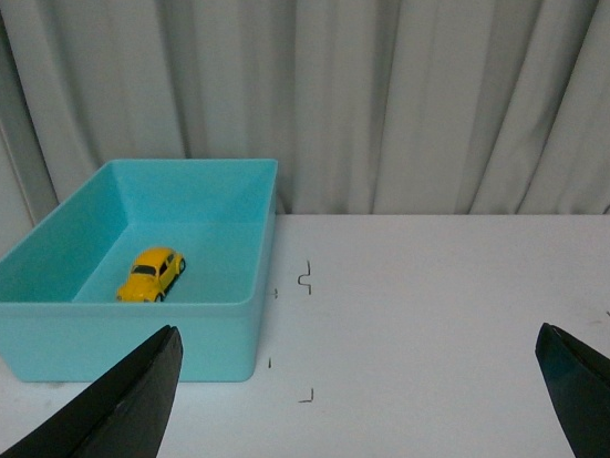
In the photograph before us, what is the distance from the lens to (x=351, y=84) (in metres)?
0.552

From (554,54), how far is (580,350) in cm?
57.4

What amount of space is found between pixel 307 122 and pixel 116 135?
0.255 metres

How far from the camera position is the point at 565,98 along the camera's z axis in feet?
1.857

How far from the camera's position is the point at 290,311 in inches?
19.26

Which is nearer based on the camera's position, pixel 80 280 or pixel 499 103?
pixel 80 280

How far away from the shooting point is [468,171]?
0.627m

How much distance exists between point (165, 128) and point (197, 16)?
14.3 cm

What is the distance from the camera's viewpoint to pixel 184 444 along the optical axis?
35.3cm

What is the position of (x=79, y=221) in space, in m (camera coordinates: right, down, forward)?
(-0.268, -0.009, 0.527)

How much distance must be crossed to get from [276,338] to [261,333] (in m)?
0.017

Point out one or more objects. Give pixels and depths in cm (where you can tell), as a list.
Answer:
- pale curtain (402, 74): 54.1 cm
- turquoise bin (93, 342)
- white worktop (457, 297): 51.6 cm

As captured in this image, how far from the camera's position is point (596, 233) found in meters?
0.657

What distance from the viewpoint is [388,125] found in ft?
1.891

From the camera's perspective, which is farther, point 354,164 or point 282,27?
point 354,164

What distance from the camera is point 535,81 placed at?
55.2 centimetres

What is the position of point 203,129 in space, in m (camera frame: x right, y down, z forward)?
(-0.136, -0.133, 0.595)

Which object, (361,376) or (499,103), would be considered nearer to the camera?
(361,376)
